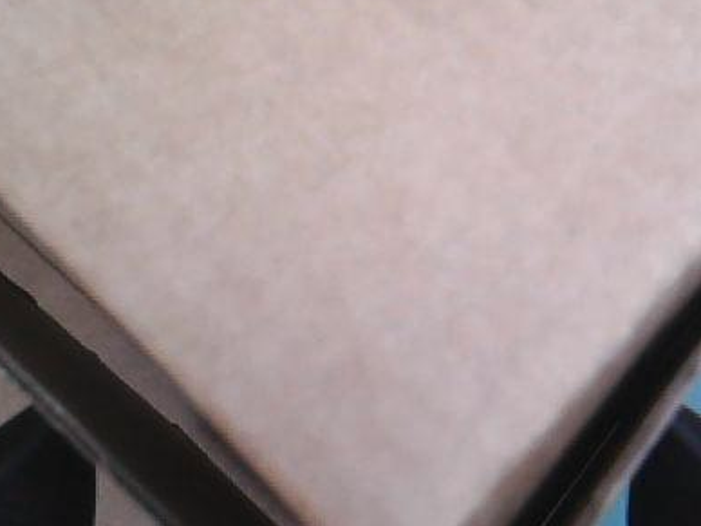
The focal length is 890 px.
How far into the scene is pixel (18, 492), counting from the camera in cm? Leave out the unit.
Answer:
9.8
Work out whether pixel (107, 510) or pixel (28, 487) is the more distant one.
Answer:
pixel (107, 510)
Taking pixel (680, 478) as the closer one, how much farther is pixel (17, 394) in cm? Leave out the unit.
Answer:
18.4
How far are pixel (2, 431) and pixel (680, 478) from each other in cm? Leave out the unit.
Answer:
7.9
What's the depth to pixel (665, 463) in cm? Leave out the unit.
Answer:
11.0
